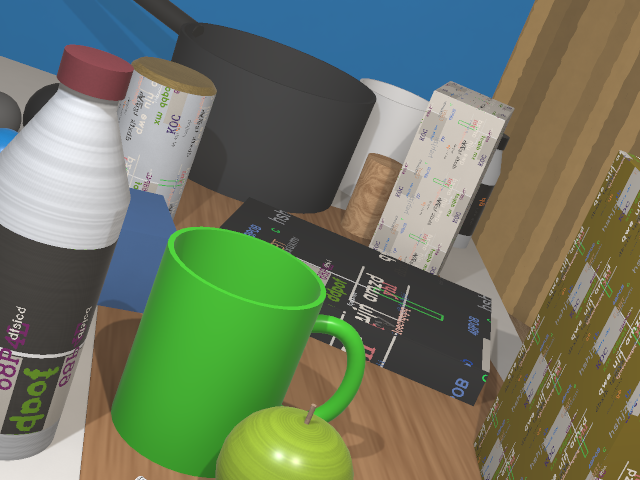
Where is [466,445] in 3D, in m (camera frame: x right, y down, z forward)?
(0.094, 0.132, 0.636)

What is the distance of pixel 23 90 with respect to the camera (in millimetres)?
971

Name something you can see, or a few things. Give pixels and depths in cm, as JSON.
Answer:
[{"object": "bottle", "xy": [57, 241], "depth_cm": 42.0}, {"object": "mug", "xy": [221, 346], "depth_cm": 47.4}]

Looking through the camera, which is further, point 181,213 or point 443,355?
point 181,213

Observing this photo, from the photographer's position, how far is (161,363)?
487mm

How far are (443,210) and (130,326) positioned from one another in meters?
0.320

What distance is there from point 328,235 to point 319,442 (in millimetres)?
376

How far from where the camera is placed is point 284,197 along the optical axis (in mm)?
913

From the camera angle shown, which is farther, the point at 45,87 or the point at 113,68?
the point at 45,87

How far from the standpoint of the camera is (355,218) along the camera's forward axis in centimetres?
93.1

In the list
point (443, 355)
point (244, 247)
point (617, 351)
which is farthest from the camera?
point (443, 355)

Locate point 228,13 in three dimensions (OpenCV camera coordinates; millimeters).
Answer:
(-108, -268, 1167)

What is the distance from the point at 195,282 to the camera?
1.542 feet

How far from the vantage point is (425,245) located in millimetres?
845

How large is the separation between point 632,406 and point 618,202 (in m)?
0.139

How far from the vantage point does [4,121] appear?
0.794 m

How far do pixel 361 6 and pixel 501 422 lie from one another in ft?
2.261

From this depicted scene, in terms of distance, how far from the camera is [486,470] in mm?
599
